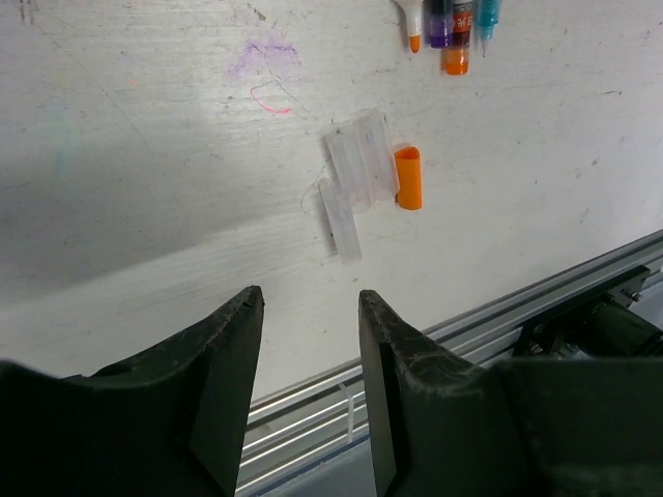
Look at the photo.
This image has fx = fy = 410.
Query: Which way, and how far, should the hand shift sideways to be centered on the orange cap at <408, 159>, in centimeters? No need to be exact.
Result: right 4
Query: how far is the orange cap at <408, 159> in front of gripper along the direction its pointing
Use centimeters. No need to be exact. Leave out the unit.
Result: 7
